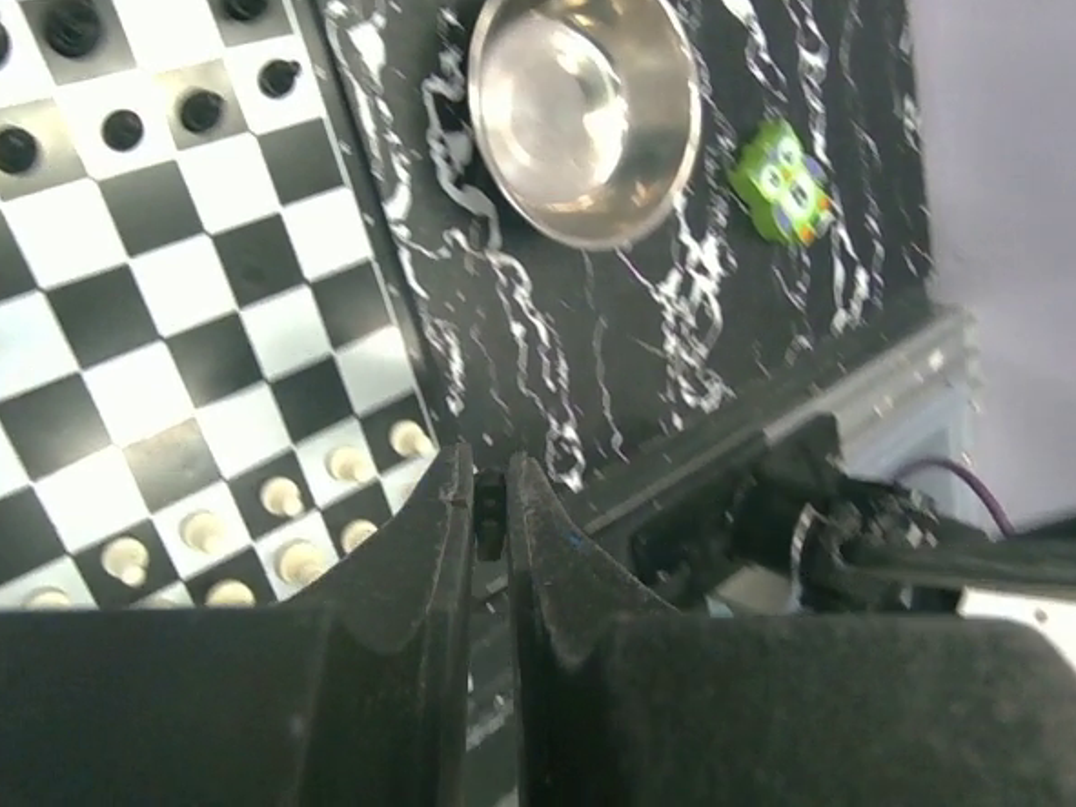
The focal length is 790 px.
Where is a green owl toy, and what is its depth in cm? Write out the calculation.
Pixel: (774, 177)
Edges: (754, 138), (813, 239)
Apparent size = √((813 − 754)² + (239 − 138)²) = 117 px
True size ≈ 7.7 cm
Depth = focal length × true size ÷ apparent size = 790 × 7.7 ÷ 117 = 52.0 cm
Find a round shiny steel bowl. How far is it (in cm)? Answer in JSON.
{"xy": [581, 70], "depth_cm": 41.7}
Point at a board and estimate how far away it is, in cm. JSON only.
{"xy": [79, 328], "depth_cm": 29.3}
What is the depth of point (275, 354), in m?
0.34
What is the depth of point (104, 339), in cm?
29.8
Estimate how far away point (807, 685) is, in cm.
3.1
